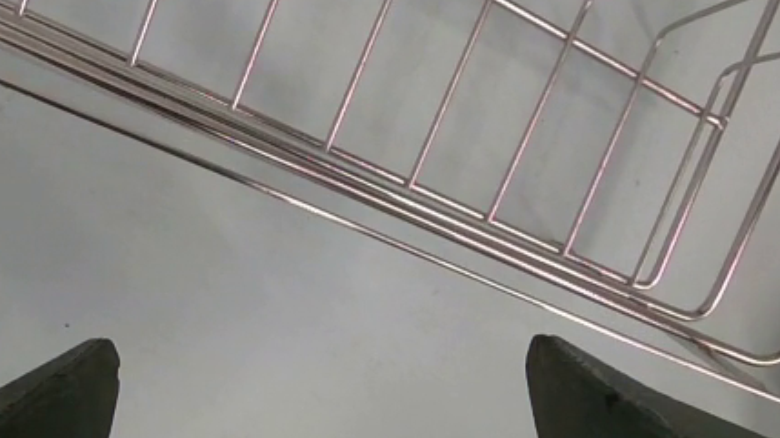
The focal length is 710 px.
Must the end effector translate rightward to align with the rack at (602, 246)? yes
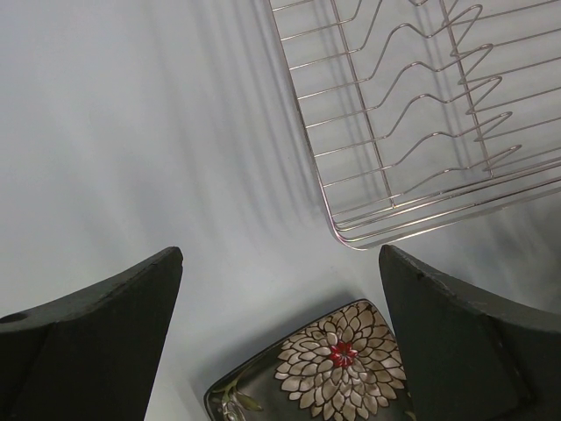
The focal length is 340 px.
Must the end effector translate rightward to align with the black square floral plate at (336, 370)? yes
